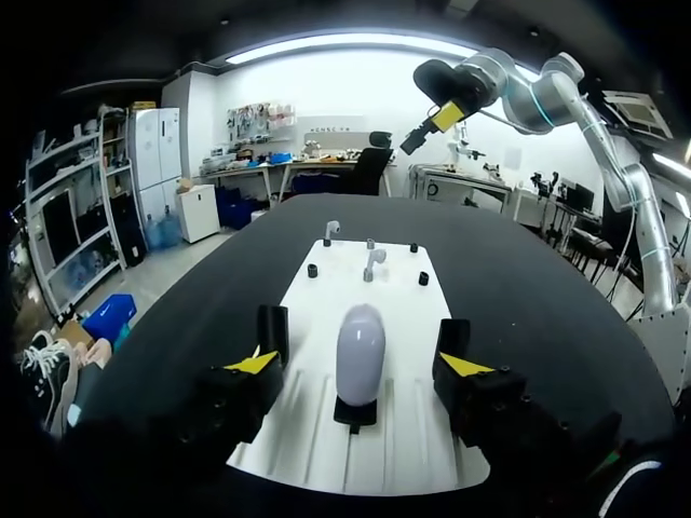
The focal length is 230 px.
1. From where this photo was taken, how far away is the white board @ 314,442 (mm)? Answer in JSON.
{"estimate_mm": 99}
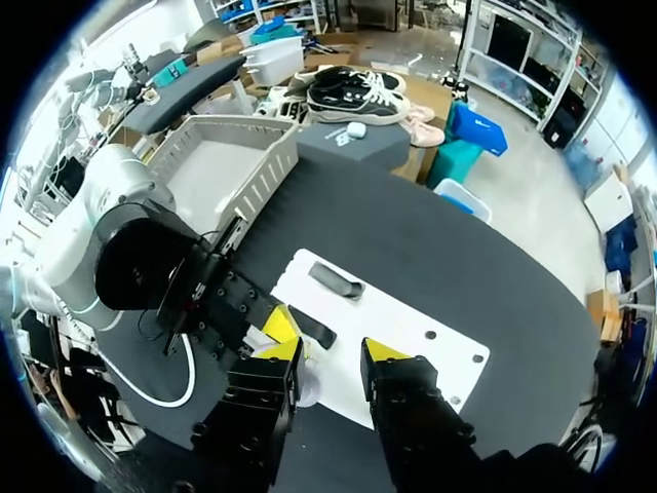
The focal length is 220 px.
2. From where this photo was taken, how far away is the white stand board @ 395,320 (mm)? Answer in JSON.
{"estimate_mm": 245}
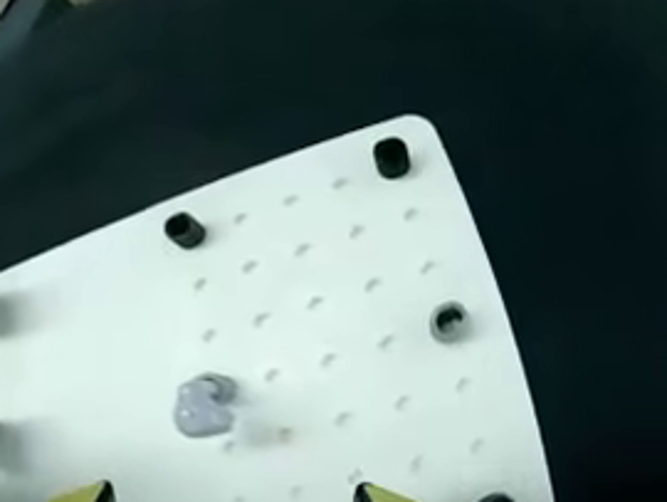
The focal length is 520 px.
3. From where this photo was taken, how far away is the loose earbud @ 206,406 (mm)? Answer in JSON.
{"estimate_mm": 140}
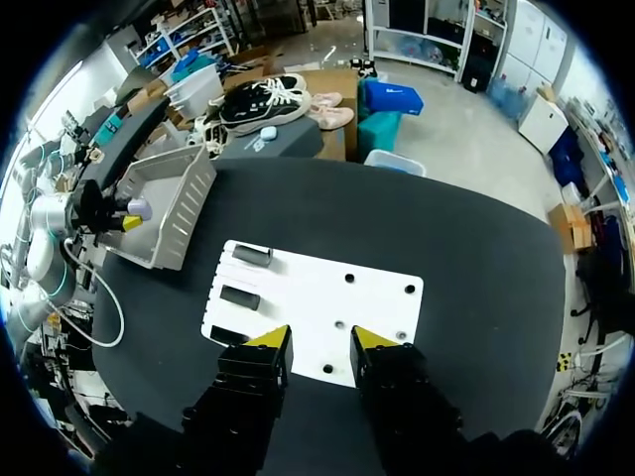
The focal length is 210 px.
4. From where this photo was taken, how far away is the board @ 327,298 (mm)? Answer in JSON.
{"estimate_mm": 264}
